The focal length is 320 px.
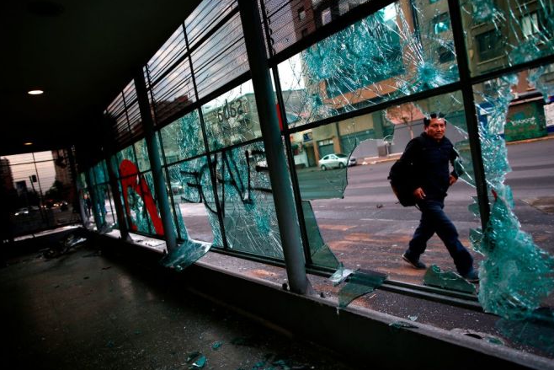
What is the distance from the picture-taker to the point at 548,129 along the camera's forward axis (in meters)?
2.47

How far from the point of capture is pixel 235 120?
3.61m

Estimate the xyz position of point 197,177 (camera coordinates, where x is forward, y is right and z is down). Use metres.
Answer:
(4.47, -1.10, -0.11)

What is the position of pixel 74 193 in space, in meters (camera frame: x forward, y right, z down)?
(13.22, -8.30, 0.34)

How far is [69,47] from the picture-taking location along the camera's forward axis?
3.65 m

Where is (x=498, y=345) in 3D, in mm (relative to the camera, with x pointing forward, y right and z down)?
(1733, 1197, 868)

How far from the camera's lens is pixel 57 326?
4.27 meters

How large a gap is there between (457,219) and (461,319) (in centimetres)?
379

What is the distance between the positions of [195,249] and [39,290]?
4.22 metres

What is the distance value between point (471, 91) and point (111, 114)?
271 inches

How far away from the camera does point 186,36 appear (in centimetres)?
385

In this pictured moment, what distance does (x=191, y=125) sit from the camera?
14.4 feet

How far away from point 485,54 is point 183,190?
4143 mm

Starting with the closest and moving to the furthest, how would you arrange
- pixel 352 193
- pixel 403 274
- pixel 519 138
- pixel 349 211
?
pixel 519 138
pixel 403 274
pixel 349 211
pixel 352 193

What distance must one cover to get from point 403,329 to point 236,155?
7.90 feet

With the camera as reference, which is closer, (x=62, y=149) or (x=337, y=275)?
(x=337, y=275)

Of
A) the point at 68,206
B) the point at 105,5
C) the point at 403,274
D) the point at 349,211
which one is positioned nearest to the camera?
the point at 105,5

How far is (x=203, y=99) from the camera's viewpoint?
3852mm

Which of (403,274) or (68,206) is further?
(68,206)

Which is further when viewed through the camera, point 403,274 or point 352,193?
point 352,193

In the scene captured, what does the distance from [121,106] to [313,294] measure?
17.7 feet

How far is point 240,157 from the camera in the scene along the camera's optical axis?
11.9 feet

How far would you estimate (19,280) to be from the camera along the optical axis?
777cm
